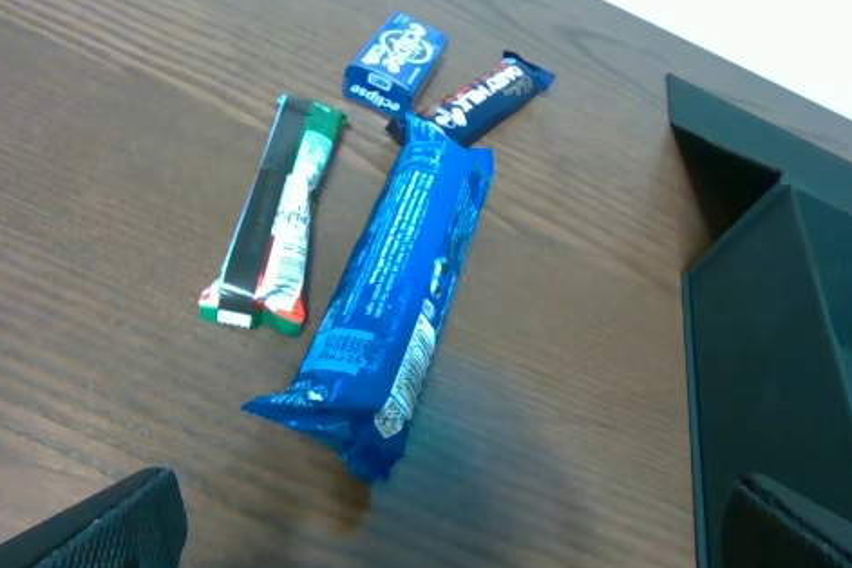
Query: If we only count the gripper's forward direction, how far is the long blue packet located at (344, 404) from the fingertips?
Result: 8.0 cm.
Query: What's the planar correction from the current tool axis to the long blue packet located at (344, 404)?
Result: 3.2 cm left and 4.0 cm down.
